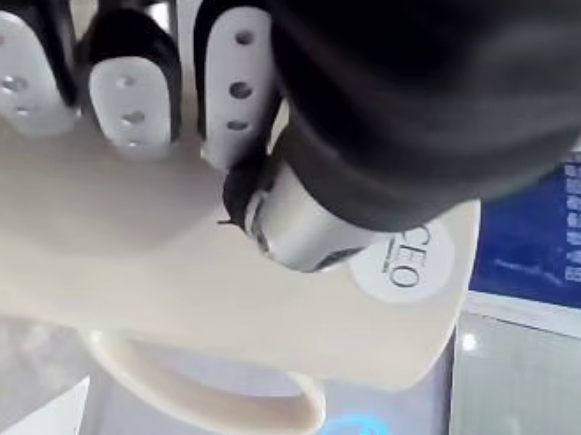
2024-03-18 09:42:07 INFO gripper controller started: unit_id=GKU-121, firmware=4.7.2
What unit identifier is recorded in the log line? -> GKU-121
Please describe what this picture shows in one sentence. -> A black and silver robotic hand is positioned against a pale mug lying on its side, with a blue printed area visible at the right.
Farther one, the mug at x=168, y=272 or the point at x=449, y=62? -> It would be the mug at x=168, y=272.
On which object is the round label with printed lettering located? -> On the cream-coloured mug
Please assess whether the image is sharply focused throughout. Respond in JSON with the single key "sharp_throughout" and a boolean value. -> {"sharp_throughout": false}
